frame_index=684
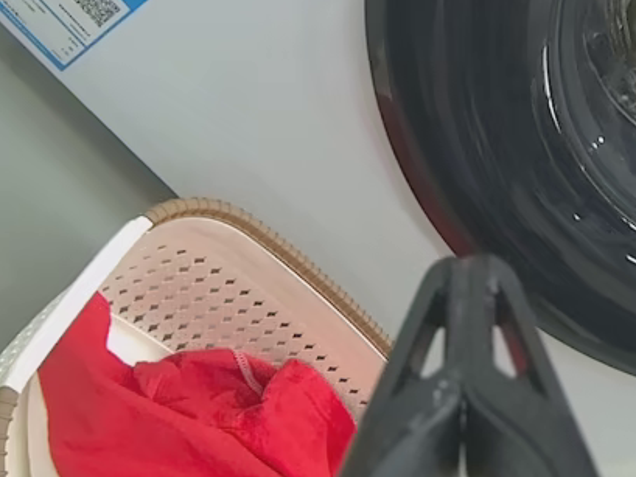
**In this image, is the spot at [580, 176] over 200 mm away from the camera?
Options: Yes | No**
Yes

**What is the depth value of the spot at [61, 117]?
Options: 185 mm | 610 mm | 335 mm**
610 mm

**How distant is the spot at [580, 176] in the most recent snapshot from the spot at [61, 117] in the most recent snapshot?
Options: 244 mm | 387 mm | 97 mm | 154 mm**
387 mm

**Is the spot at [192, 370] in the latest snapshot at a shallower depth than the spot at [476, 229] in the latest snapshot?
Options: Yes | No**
No

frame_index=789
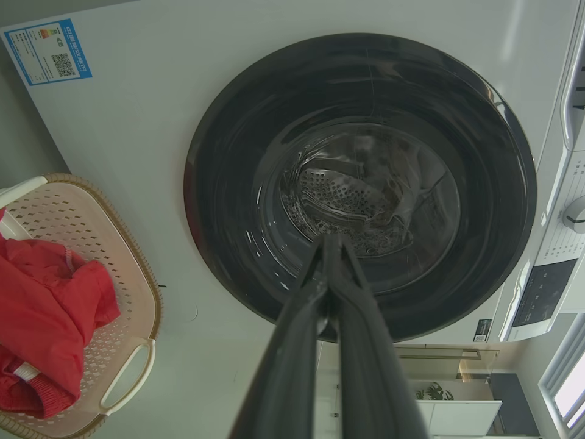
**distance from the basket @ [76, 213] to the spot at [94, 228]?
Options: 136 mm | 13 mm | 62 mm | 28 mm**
28 mm

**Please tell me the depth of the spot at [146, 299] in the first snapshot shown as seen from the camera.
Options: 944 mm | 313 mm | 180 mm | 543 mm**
543 mm

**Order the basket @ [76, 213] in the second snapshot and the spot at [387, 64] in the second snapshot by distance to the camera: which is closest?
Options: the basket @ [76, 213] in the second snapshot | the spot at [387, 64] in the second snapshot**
the spot at [387, 64] in the second snapshot

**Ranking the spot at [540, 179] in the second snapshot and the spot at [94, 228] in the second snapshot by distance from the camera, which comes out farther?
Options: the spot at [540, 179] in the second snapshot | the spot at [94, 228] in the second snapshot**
the spot at [94, 228] in the second snapshot

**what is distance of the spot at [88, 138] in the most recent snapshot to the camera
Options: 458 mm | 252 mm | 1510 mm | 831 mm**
458 mm

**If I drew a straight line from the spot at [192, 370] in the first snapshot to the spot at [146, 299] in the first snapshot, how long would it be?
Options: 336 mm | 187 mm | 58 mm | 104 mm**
58 mm

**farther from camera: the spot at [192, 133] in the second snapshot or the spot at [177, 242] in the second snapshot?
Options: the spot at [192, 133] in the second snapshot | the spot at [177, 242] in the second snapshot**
the spot at [177, 242] in the second snapshot

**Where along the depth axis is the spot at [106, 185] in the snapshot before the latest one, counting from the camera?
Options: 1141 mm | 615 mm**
615 mm

